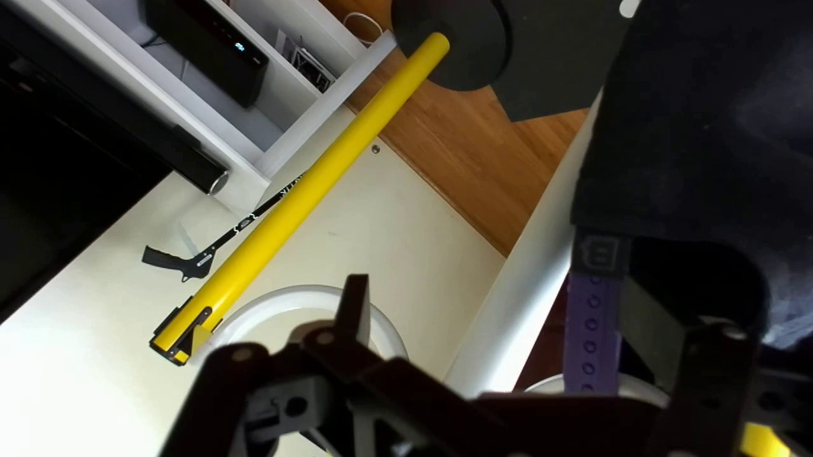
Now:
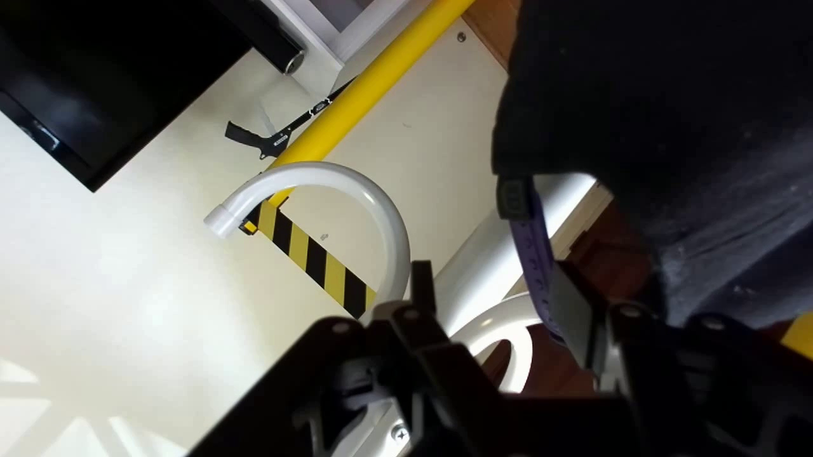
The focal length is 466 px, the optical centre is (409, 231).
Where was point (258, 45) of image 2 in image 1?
[179, 168]
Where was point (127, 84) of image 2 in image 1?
[31, 216]
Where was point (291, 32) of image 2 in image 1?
[215, 154]
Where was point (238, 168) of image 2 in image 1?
[156, 294]
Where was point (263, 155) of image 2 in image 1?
[185, 277]
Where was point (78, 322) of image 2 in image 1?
out of view
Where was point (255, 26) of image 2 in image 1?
[175, 151]
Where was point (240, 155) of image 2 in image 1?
[158, 280]
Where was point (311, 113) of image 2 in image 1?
[236, 230]
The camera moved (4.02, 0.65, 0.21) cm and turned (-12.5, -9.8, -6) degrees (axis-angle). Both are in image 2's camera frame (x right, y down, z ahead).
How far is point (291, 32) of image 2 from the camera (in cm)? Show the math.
Same point in image 1: (215, 154)
Lens distortion: small
Corrected for the turn = (215, 154) rotated by (12.5, 9.8, 6) degrees = (308, 35)
Disparity in x = 308 - 291 = 17 px
Pixels from centre = 308 - 409 = -101 px
Depth = (focal length · move right - pixels from centre · move ahead) / disparity = (466 · 4.02 - (-101) · 0.21) / 17 = (1873.32 - (-21.21)) / 17 = 1894.53 / 17 = 111.4 cm
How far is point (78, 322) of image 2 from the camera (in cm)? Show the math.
Same point in image 1: out of view, so can't triangulate
Estimated depth ≈ 131.1 cm
